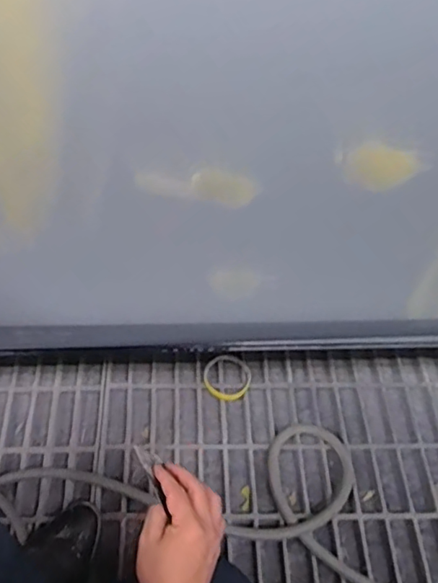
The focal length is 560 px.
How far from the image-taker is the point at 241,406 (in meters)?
0.957

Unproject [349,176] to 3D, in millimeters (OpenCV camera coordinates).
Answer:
(100, -88, 438)

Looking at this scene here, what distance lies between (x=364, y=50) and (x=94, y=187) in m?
0.213

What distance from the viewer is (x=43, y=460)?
0.865 metres

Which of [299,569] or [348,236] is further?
[299,569]

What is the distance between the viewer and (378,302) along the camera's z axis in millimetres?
572

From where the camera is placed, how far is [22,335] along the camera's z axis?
1.963 feet

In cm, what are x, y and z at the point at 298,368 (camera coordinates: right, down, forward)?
(13.6, 13.5, 98.3)

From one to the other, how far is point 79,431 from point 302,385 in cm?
38.4

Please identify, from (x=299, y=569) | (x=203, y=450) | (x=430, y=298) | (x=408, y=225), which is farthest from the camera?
(x=203, y=450)

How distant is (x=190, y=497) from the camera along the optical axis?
0.547 metres

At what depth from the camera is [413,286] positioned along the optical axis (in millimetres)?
552

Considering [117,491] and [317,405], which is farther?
[317,405]

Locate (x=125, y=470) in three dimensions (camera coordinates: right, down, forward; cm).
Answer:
(-14.9, 28.3, 87.2)

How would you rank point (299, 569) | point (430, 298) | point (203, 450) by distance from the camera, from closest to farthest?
point (430, 298), point (299, 569), point (203, 450)

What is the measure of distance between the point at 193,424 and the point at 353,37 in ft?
2.246

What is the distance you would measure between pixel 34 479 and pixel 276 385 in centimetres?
42.2

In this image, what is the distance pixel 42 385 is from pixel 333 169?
2.298 feet

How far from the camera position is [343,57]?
37.5 centimetres

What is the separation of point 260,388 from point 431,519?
32.2cm

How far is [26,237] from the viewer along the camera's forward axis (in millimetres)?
469

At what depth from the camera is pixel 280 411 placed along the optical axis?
0.933 metres
